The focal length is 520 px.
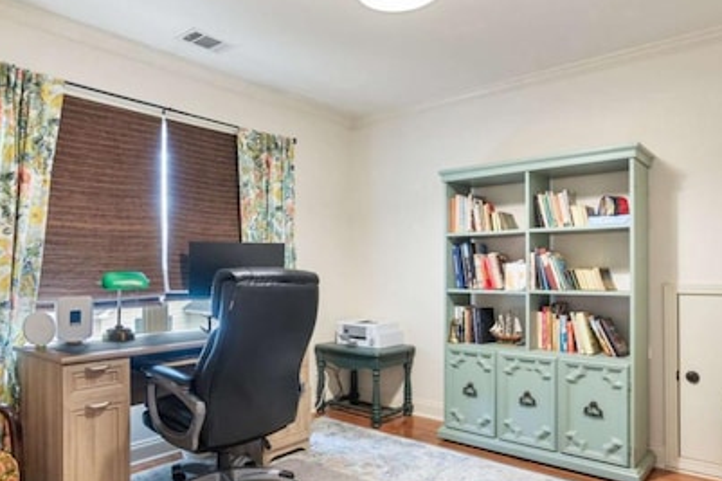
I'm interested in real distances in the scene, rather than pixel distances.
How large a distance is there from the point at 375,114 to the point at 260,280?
2.75 m

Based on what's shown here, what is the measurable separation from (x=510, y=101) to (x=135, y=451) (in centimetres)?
337

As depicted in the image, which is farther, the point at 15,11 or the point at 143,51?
the point at 143,51

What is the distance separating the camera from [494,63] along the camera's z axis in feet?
11.5

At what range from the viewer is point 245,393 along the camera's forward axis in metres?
2.25

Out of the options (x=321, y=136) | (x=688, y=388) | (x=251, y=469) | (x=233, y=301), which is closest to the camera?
(x=233, y=301)

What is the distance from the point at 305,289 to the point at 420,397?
7.19 feet

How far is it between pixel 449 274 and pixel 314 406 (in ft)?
5.10

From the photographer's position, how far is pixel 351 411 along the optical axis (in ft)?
13.4

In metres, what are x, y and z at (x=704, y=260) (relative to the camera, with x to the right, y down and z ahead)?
(1.93, 0.13, 3.08)

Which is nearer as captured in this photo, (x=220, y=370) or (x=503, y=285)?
(x=220, y=370)

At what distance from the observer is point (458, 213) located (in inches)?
144

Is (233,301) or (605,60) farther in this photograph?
(605,60)

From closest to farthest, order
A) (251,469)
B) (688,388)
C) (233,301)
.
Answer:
(233,301) → (251,469) → (688,388)

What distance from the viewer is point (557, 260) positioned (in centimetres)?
325

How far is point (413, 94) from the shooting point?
4057 millimetres

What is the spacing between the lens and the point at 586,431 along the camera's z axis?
2.99m

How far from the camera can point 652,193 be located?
327 cm

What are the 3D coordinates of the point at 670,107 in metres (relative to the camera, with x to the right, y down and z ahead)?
(1.79, -0.76, 3.23)

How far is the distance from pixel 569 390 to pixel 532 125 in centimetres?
179

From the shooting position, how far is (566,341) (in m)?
3.16

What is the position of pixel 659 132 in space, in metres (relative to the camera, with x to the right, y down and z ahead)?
(1.75, -0.62, 3.26)

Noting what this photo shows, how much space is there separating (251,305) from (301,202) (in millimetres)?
2112
